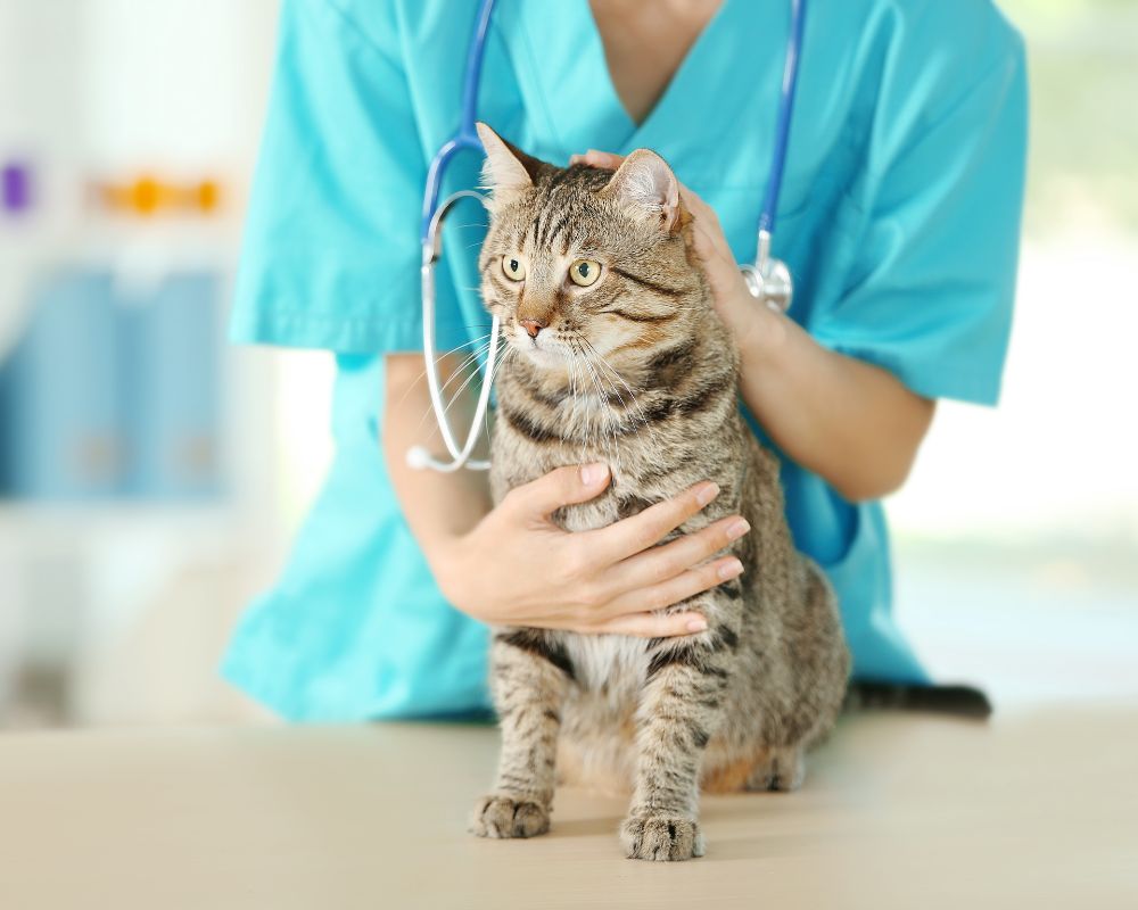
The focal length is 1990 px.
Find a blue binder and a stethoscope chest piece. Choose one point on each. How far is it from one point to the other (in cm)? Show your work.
Blue binder: pixel (174, 388), depth ≈ 238.6 cm
Stethoscope chest piece: pixel (768, 276), depth ≈ 142.3 cm
Difference in the image plane ≈ 61.8 cm
Depth difference = 238.6 - 142.3 = 96.3 cm
Straight-line distance = sqrt(difference in the image plane^2 + depth difference^2) = sqrt(61.8^2 + 96.3^2) = 114.4 cm
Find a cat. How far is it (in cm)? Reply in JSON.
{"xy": [653, 437], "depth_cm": 131.9}
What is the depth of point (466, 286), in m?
1.502
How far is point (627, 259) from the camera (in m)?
1.302
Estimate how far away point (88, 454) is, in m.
2.354
